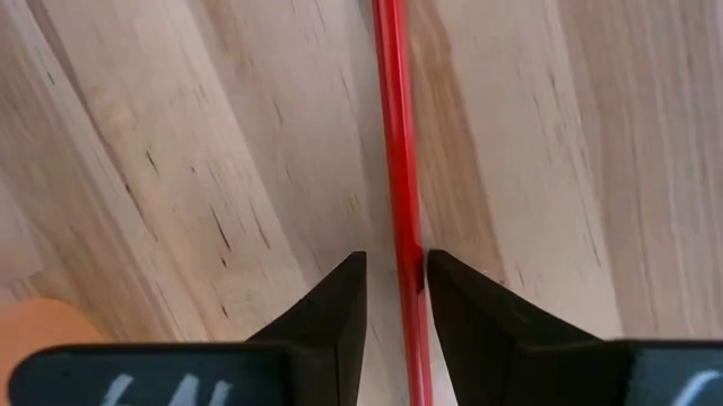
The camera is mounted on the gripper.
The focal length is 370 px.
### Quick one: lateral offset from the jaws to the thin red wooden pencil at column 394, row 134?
left 0.003m

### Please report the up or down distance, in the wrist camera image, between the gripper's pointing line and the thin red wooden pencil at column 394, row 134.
up 0.039m

